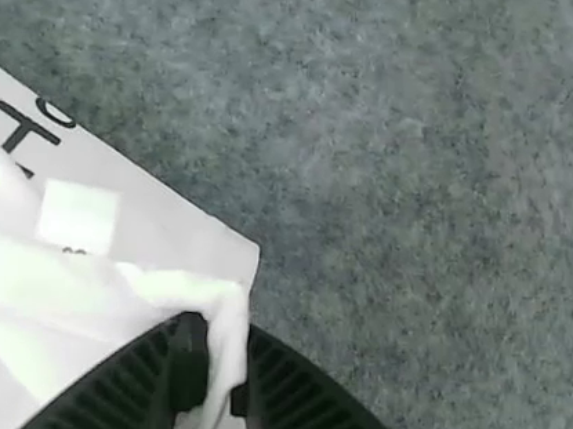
> The surface at (x=526, y=415) or the surface at (x=123, y=108): which one is nearer the camera?
the surface at (x=123, y=108)
> How far off is the surface at (x=242, y=149) from the surface at (x=526, y=415) (centimetres)?
15.3 cm
> I'd like the distance from the camera to the surface at (x=467, y=313). [centimetres]
23.6 cm
> How much distance separates the camera from the surface at (x=377, y=384) (centimetres)?
22.5 cm
> Need depth of the surface at (x=242, y=149) from the camera. [centimetres]
20.2 cm
> Range to the surface at (x=109, y=69) (centimetres)?
18.7 cm
> i need the depth for the surface at (x=394, y=18)
[centimetres]
21.8 cm
